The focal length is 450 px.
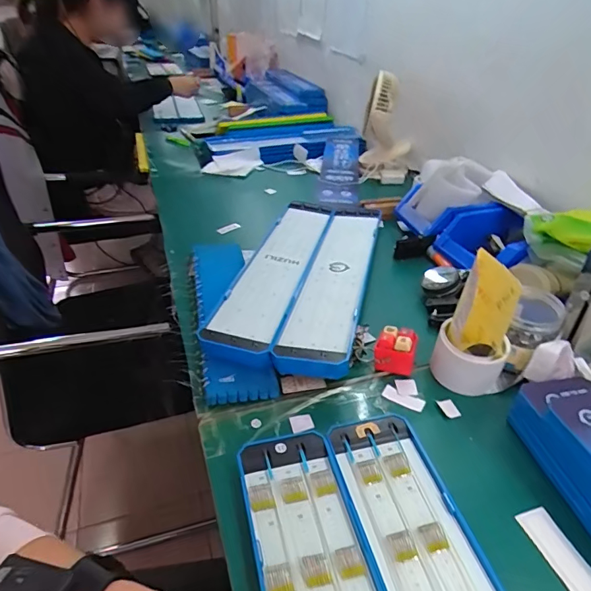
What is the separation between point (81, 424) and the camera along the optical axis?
0.860 metres

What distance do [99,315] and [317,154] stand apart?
0.841 meters

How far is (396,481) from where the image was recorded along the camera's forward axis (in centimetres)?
42.1

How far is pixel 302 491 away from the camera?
0.409 metres

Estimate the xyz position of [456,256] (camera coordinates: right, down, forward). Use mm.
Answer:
(282, -69, 791)

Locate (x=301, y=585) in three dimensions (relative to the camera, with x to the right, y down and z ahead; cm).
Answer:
(0.5, 22.1, 34.4)

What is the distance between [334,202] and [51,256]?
1274 millimetres

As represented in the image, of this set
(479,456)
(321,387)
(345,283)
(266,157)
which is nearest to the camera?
(479,456)

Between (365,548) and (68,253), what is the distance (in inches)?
67.00

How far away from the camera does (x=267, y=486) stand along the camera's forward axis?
411mm

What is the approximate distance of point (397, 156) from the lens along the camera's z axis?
116.1 centimetres

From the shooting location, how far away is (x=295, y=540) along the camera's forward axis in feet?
1.222

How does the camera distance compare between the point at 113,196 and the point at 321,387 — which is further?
the point at 113,196

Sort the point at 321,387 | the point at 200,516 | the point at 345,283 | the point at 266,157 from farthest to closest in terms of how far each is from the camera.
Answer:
1. the point at 266,157
2. the point at 200,516
3. the point at 345,283
4. the point at 321,387

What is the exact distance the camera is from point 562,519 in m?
0.398

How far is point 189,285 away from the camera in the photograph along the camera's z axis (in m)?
0.737

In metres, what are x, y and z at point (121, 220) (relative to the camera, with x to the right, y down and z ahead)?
(-0.531, -0.229, 1.377)

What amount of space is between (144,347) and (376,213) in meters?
0.507

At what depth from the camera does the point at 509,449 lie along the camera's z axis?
1.496 ft

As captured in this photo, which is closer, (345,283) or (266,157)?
(345,283)

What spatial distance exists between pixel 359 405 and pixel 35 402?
24.33 inches

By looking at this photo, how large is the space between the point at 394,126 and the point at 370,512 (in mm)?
987

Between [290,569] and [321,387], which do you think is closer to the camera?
[290,569]
